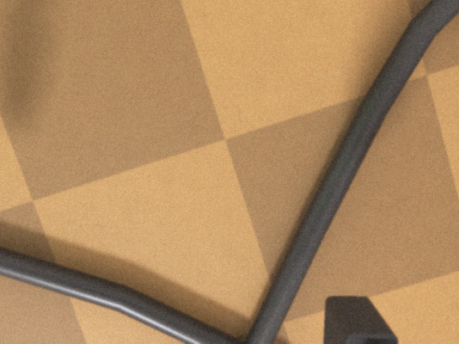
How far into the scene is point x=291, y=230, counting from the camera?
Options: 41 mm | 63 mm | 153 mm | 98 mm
153 mm
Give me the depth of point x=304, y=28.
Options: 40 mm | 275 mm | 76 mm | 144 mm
144 mm
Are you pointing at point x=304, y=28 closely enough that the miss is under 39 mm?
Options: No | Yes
No
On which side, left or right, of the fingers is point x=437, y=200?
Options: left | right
right
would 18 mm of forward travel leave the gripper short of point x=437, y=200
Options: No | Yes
Yes
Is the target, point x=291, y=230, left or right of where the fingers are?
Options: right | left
right
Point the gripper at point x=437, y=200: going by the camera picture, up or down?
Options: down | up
up
